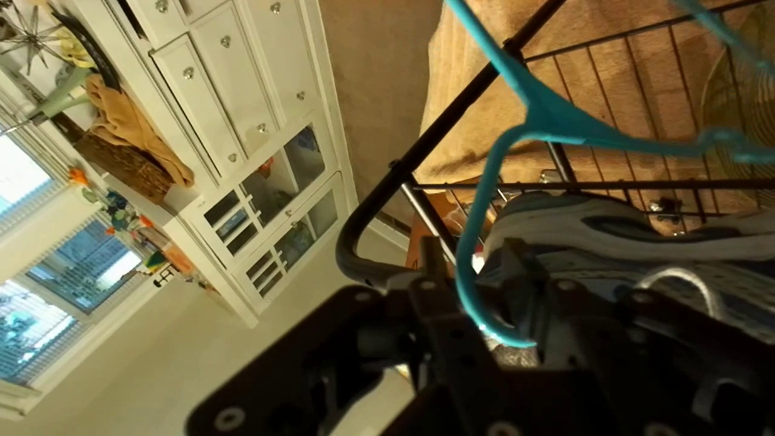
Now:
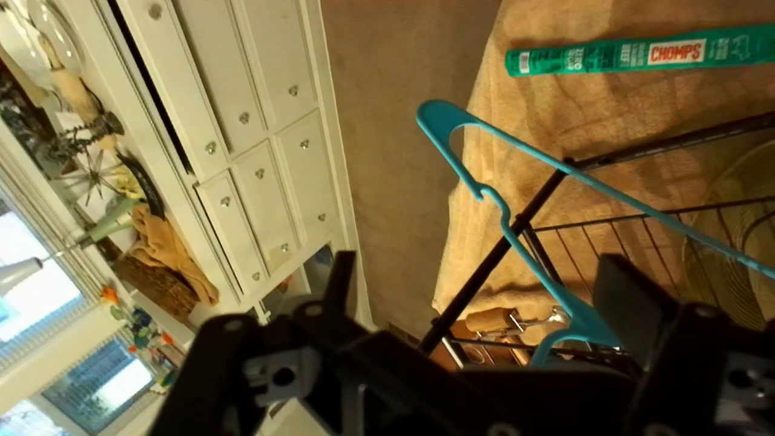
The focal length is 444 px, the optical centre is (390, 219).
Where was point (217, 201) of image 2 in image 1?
[178, 72]
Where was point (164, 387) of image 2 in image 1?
[150, 268]
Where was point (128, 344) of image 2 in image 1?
[107, 227]
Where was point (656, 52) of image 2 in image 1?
out of view
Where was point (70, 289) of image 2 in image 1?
[37, 170]
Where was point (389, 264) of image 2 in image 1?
[375, 147]
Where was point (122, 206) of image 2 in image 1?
[74, 78]
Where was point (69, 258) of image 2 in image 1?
[25, 137]
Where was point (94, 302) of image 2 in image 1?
[64, 184]
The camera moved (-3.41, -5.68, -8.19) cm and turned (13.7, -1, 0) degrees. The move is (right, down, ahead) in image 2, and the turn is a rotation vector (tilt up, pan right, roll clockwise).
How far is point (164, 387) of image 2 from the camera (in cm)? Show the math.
Match in image 1: (150, 268)
Lens distortion: small
Corrected for the turn = (150, 268) rotated by (-13.7, 1, 0) degrees = (147, 380)
Disparity in x = 147 - 164 = -17 px
Pixels from centre = 147 - 390 = -243 px
Depth = (focal length × move right - pixels from centre × move ahead) / disparity = (444 × (-3.41) - (-243) × (-8.19)) / (-17) = (-1514.04 - 1990.17) / (-17) = -3504.21 / (-17) = 206.1 cm
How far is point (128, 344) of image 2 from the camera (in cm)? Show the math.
Match in image 1: (107, 227)
Lens distortion: small
Corrected for the turn = (107, 227) rotated by (-13.7, 1, 0) degrees = (109, 335)
Disparity in x = 109 - 128 = -19 px
Pixels from centre = 109 - 390 = -281 px
Depth = (focal length × move right - pixels from centre × move ahead) / disparity = (444 × (-3.41) - (-281) × (-8.19)) / (-19) = (-1514.04 - 2301.39) / (-19) = -3815.43 / (-19) = 200.8 cm
